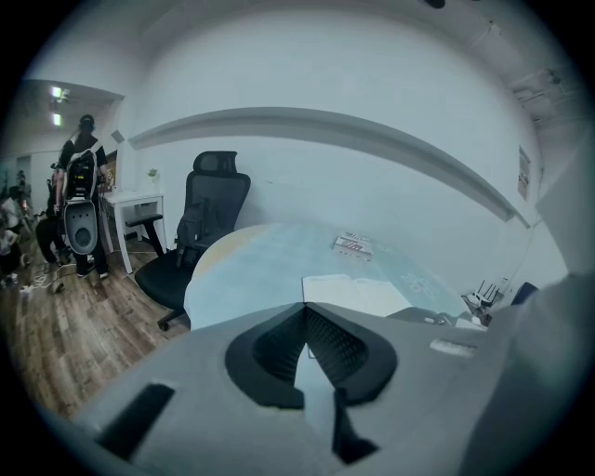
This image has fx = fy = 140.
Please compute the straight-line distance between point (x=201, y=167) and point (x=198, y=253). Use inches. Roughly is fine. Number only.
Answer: 23
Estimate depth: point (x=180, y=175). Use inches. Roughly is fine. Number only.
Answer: 42
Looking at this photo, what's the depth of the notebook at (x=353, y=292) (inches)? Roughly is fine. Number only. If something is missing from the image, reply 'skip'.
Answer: 14
